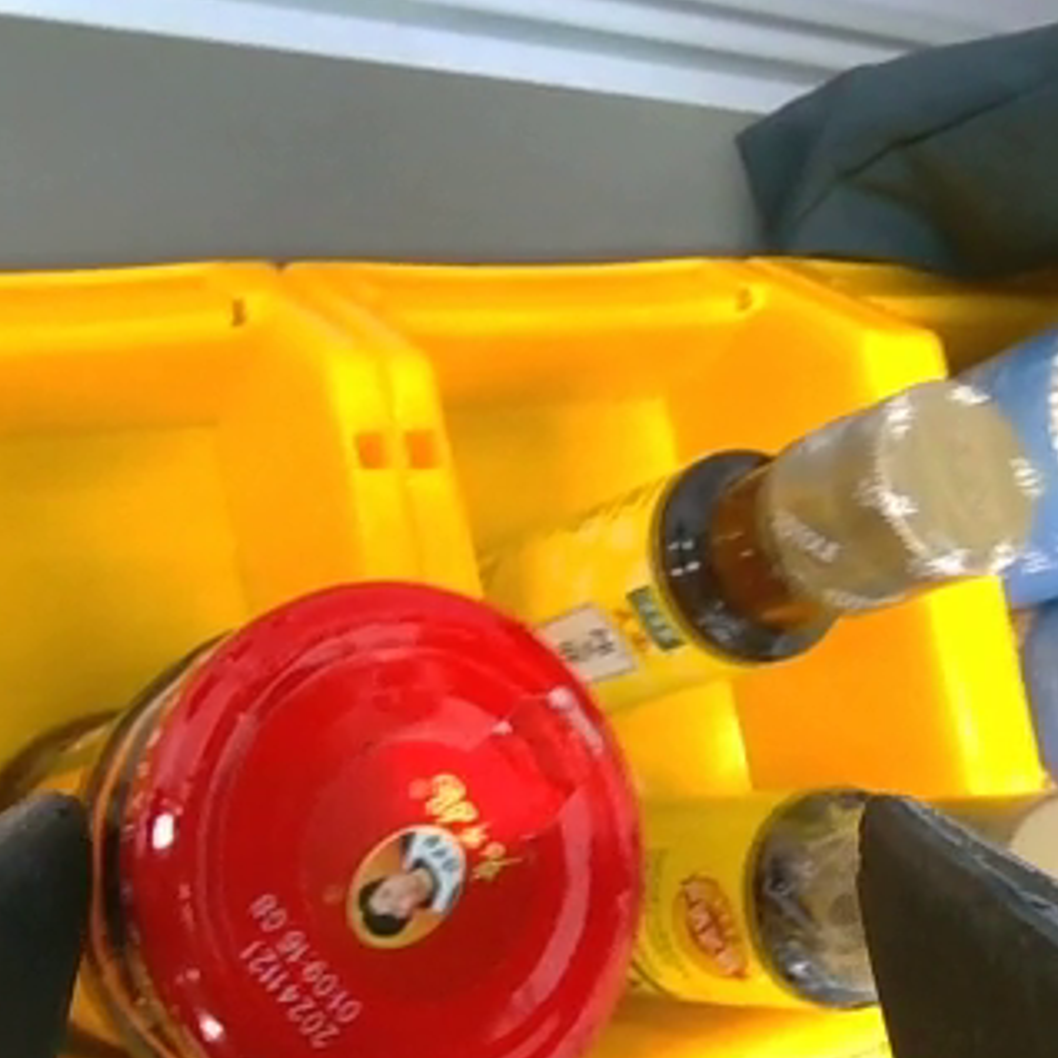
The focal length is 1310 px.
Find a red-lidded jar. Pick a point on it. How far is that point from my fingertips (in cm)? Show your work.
Where the fingertips would meet: at (472, 817), depth ≈ 14.9 cm
Red-lidded jar: at (367, 820), depth ≈ 13.4 cm
Forward = object depth − fingertip depth = 13.4 − 14.9 = -1.5 cm
Right of the fingertips ≈ -1.0 cm
Down from the fingertips ≈ -0.2 cm
Straight-line distance = √(forward² + right² + down²) = √((-1.5)² + (-1.0)² + (-0.2)²) = 1.8 cm
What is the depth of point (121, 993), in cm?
13.9
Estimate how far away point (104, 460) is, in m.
0.273
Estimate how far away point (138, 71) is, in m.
0.302
